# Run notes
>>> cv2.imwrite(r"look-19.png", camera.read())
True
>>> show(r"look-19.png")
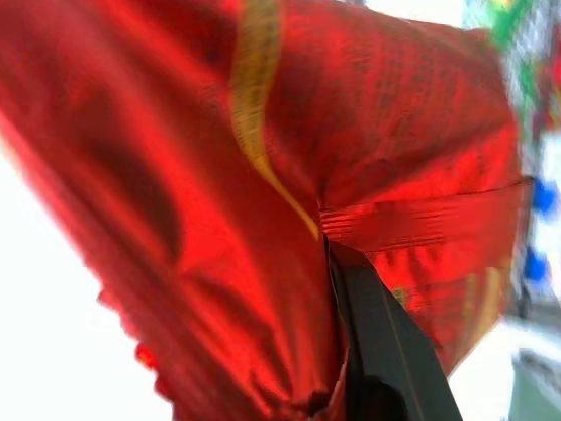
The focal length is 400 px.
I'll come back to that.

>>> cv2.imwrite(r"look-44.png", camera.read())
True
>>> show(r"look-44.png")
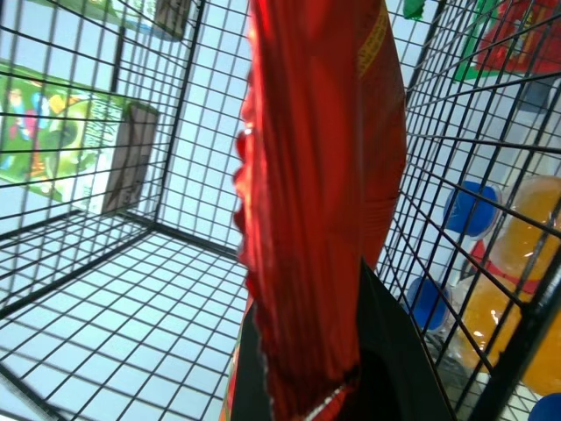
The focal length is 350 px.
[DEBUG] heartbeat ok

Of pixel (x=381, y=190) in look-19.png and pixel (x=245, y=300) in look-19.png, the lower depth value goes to pixel (x=245, y=300) in look-19.png.
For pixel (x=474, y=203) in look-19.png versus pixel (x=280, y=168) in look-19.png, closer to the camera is pixel (x=280, y=168) in look-19.png.
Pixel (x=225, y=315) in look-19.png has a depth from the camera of 7 cm.
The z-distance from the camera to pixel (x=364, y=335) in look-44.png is 7 cm.
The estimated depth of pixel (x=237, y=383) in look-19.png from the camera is 7 cm.
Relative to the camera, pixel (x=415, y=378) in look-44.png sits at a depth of 6 cm.
